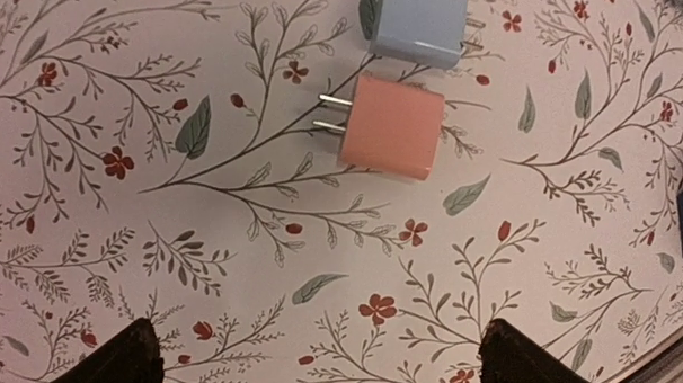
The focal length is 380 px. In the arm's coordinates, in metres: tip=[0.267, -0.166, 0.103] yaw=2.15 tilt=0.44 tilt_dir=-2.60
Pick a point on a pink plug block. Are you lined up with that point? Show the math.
Pink plug block: pixel (396, 118)
Where the gripper would land: (316, 253)
Gap right in the picture ≈ 0.036 m
Gap up in the picture ≈ 0.067 m
Picture right, in the arm's axes = (cos(yaw), sin(yaw)) = (cos(2.15), sin(2.15)) = (-0.547, 0.837)
Picture up, in the arm's axes = (-sin(yaw), cos(yaw)) = (-0.837, -0.547)
Move = gap right × picture right + gap up × picture up = 0.036 × (-0.547, 0.837) + 0.067 × (-0.837, -0.547) = (-0.076, -0.007) m
Goal = tip + move = (0.267, -0.166) + (-0.076, -0.007) = (0.191, -0.173) m
Length of the move = √((-0.076)² + (-0.007)²) = 0.076 m
Lined up (within 0.02 m)? 0.076 ≥ 0.02, so no
